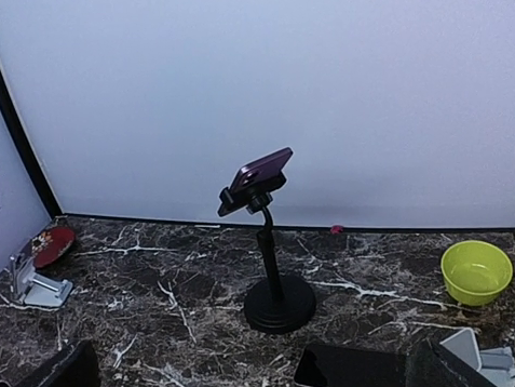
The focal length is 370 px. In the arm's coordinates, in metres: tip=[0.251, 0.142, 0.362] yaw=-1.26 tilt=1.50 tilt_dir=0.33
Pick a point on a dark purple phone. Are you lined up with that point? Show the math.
Dark purple phone: pixel (265, 169)
Where the gripper would land if lowered straight down: below the picture
Error right in the picture ≈ -0.006 m
Error up in the picture ≈ 0.310 m
Picture right, in the arm's axes = (cos(yaw), sin(yaw)) = (cos(-1.26), sin(-1.26)) = (0.306, -0.952)
Picture up, in the arm's axes = (-sin(yaw), cos(yaw)) = (0.952, 0.306)
Move = error right × picture right + error up × picture up = -0.006 × (0.306, -0.952) + 0.310 × (0.952, 0.306) = (0.293, 0.101) m
Target = tip + move = (0.251, 0.142) + (0.293, 0.101) = (0.544, 0.243) m
Length of the move = √(0.293² + 0.101²) = 0.310 m
Lined up (within 0.02 m)? 0.310 ≥ 0.02, so no
